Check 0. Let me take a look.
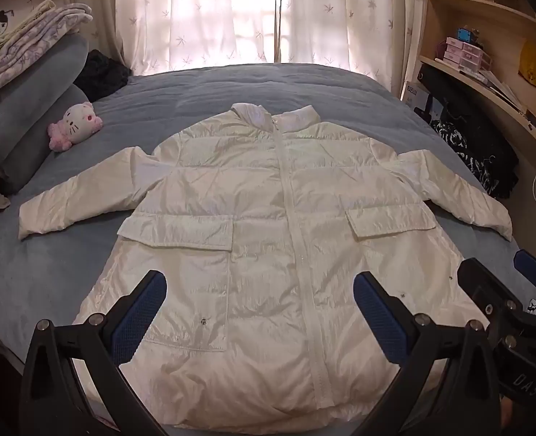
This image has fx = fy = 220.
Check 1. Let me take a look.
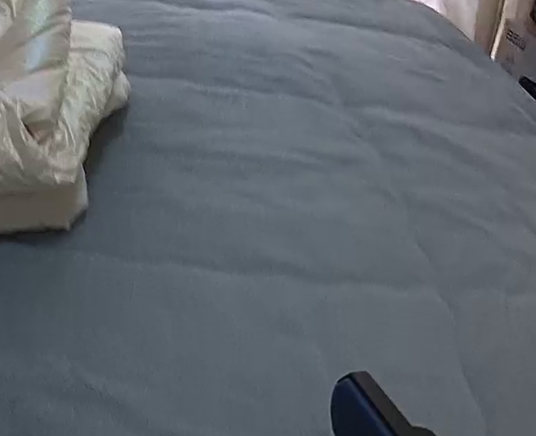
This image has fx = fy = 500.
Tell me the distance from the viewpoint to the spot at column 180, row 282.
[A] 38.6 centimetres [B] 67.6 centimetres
A
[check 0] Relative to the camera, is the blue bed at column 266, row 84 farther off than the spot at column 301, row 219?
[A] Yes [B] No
A
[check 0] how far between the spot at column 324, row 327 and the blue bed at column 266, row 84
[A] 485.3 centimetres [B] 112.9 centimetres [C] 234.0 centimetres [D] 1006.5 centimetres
B
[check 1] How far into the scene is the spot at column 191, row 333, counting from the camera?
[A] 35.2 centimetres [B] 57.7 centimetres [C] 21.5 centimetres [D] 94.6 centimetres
A
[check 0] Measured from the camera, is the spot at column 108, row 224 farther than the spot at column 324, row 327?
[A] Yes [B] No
A
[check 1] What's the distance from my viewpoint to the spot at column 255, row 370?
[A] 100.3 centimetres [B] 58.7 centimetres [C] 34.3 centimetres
C
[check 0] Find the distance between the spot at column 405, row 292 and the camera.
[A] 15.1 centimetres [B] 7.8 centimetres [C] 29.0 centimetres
C
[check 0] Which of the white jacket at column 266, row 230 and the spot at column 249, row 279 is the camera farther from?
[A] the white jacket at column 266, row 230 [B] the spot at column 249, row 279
A
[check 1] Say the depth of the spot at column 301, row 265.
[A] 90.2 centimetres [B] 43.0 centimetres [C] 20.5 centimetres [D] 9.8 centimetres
B
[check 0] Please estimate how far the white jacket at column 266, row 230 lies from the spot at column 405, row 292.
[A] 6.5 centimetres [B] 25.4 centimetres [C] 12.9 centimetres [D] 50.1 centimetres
B
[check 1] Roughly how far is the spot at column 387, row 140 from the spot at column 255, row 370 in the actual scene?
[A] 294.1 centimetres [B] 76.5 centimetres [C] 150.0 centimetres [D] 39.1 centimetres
D
